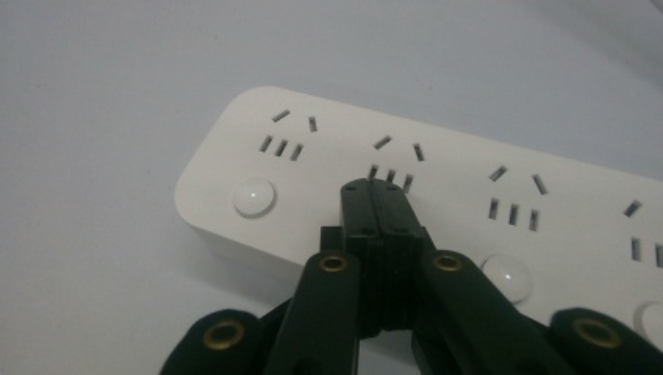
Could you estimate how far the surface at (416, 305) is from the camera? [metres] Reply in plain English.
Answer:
Approximately 0.074 metres.
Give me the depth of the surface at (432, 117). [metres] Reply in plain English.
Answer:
I'd estimate 0.175 metres.
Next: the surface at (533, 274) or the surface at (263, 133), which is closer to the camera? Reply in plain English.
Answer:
It looks like the surface at (533, 274) is nearer.
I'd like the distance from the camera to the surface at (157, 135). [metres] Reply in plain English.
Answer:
Around 0.177 metres.
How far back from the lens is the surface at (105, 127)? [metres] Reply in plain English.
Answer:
About 0.181 metres.
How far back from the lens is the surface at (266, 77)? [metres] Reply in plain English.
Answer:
0.194 metres from the camera.
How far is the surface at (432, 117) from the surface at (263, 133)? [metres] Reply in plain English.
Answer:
That's roughly 0.090 metres.
